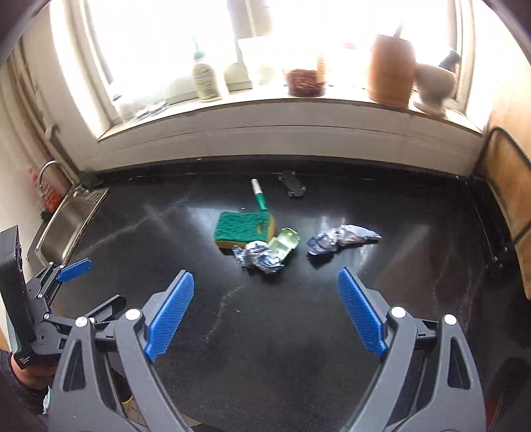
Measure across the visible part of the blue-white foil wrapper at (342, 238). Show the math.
True span ≈ 3.6 cm
Opposite edges: (339, 226), (345, 246)
Span in the image = sqrt((345 - 339)^2 + (246 - 226)^2) = 21 px
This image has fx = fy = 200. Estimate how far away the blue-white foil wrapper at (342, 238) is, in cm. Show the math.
Distance from the camera = focal length * true span / span in the image = 200 * 3.6 / 21 = 34.3 cm
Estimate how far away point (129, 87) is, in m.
0.398
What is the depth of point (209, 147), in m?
0.460
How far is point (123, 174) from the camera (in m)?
0.578
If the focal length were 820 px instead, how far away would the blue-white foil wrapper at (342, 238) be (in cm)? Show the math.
Distance from the camera = focal length * true span / span in the image = 820 * 3.6 / 21 = 140.6 cm
